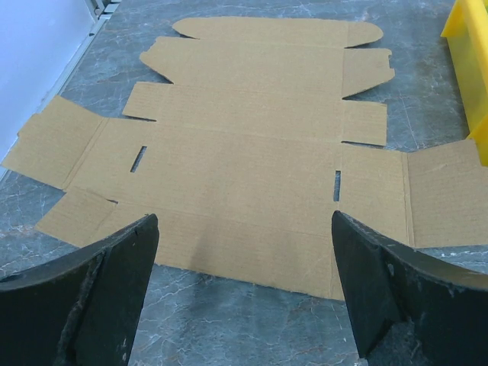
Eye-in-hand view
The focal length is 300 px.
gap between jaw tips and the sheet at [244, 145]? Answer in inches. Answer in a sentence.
From the fingertips, the distance to the sheet at [244, 145] comes to 5.2 inches.
